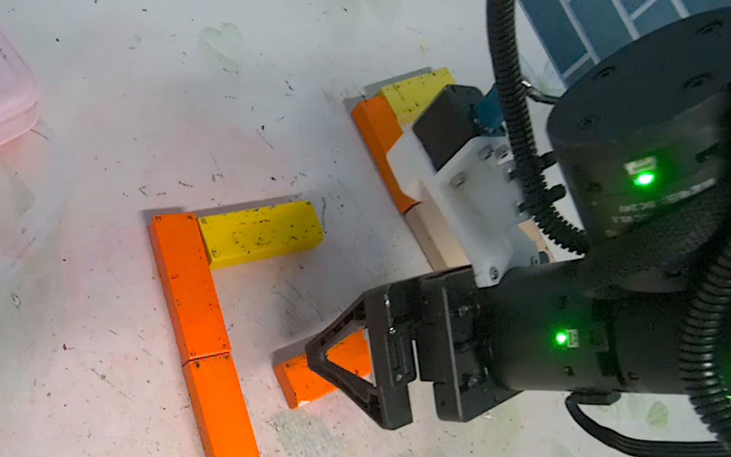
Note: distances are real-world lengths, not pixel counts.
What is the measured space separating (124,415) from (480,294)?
0.644 ft

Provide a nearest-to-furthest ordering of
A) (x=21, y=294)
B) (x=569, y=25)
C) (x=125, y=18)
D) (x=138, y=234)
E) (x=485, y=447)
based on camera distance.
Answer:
(x=21, y=294) → (x=138, y=234) → (x=125, y=18) → (x=485, y=447) → (x=569, y=25)

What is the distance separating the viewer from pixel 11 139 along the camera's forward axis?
0.297 meters

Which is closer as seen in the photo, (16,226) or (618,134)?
(618,134)

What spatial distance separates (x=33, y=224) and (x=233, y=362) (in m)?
0.139

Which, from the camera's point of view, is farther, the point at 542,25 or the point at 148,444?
the point at 542,25

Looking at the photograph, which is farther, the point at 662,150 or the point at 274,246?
the point at 274,246

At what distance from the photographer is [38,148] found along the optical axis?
0.307 m

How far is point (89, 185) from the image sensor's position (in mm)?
316

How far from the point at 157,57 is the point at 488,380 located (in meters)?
0.299

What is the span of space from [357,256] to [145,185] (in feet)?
0.533

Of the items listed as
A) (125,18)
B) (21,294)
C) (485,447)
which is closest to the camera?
(21,294)

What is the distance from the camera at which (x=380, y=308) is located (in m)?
0.255

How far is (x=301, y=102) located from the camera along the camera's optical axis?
1.469 ft

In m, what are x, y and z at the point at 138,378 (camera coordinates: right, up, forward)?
(-0.131, -0.079, 0.282)

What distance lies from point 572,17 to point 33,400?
2.212 feet

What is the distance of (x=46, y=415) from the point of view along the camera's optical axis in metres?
0.246

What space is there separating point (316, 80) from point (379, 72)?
6.9cm

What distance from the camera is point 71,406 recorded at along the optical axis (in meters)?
0.255

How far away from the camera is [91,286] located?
0.290 m

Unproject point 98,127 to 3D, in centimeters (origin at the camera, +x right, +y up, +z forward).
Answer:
(-17.2, 6.1, 33.6)

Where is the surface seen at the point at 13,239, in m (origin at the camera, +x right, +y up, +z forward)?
(-0.198, -0.003, 0.275)

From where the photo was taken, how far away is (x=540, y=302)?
0.241 meters
